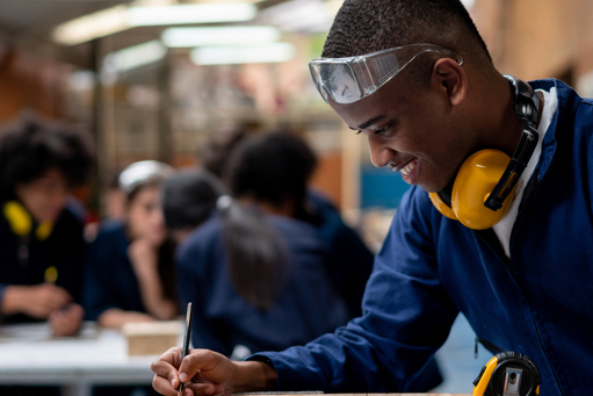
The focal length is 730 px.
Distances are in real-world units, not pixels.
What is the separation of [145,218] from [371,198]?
8.67 meters

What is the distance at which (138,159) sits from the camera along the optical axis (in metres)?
10.5

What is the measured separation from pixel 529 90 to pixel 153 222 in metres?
2.23

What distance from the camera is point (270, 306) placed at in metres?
2.15

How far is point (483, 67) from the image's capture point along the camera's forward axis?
1.15 meters

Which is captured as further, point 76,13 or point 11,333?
point 76,13

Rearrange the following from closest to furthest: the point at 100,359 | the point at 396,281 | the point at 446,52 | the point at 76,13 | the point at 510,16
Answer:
the point at 446,52 → the point at 396,281 → the point at 100,359 → the point at 76,13 → the point at 510,16

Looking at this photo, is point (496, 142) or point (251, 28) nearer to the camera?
point (496, 142)

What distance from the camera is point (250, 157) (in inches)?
95.8

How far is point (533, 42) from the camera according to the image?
8.25 m

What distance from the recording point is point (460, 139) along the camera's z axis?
3.72 feet

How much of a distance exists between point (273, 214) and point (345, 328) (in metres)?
1.13

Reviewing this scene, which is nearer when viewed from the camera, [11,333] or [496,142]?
[496,142]

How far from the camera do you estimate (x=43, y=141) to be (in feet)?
9.62

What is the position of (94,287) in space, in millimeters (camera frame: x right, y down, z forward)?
(-857, 380, 3085)

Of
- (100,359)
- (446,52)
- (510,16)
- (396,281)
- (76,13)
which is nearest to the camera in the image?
(446,52)

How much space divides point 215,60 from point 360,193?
3.11m

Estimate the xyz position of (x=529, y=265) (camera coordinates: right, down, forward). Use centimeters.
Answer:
(37, 11, 115)

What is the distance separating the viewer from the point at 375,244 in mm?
8194

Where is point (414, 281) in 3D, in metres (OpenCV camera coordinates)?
(0.21, 0.15, 1.32)

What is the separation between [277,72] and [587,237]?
9.71 meters

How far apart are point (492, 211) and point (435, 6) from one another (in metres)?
0.33

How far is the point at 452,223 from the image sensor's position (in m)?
1.26
